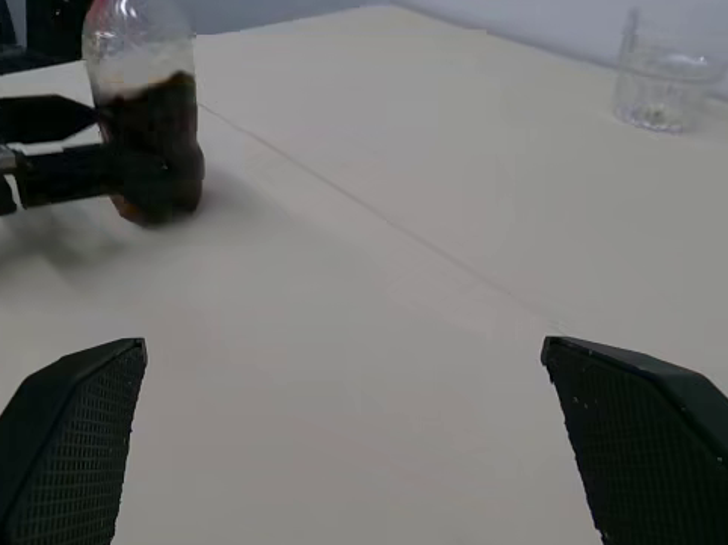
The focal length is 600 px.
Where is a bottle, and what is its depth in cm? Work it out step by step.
Position in the image: (136, 36)
Opposite edges: (92, 84), (194, 76)
Span in pixels = √((194 − 92)² + (84 − 76)²) = 102 px
Real span ≈ 5.4 cm
Distance = focal length × real span / span in pixels = 600 × 5.4 / 102 = 31.8 cm
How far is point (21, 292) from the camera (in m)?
0.300
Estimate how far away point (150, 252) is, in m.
0.330
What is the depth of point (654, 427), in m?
0.073
